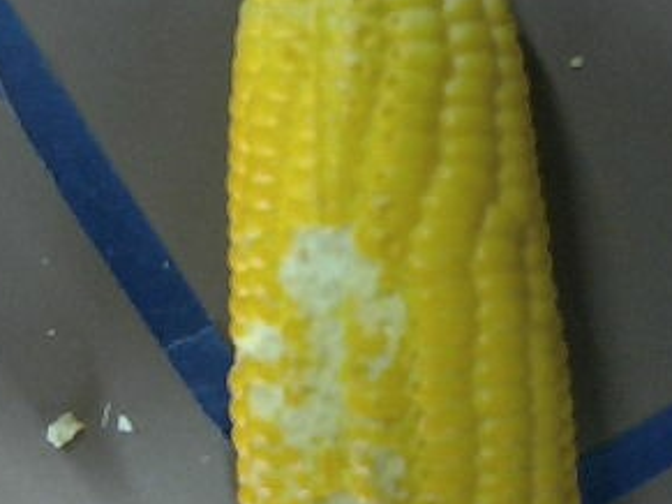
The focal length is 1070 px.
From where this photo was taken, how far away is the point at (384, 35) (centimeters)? 13.7cm
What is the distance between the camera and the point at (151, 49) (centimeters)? 17.4cm
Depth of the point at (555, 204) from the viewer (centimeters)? 18.1cm
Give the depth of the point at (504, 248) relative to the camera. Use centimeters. 14.2cm
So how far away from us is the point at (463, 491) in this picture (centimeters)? 14.4cm
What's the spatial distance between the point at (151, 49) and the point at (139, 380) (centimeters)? 5.6cm
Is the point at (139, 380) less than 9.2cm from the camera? No
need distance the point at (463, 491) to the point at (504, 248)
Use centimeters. 3.3cm
